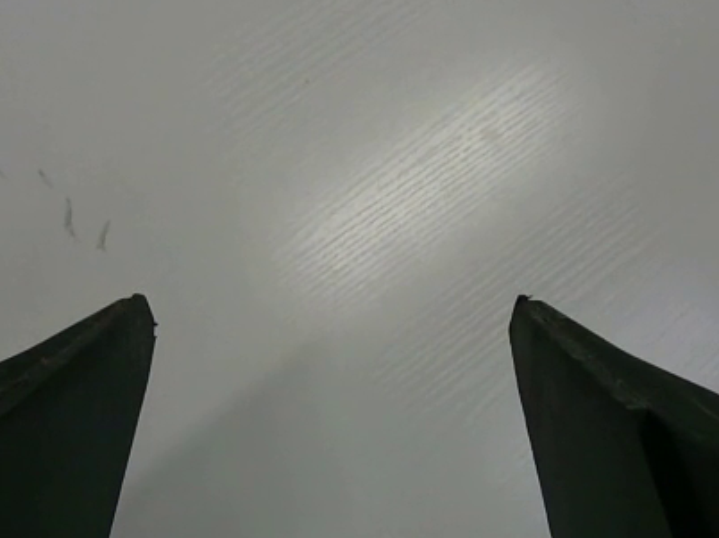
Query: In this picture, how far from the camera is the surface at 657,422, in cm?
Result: Looks like 8.2 cm.
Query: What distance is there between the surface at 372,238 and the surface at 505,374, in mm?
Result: Just about 92 mm.
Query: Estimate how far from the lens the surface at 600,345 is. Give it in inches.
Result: 4.5 in or so.
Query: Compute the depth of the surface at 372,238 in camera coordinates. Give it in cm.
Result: About 33.5 cm from the camera.
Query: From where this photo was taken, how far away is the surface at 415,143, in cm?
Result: Looks like 34.2 cm.
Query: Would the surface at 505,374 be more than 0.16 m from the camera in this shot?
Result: Yes
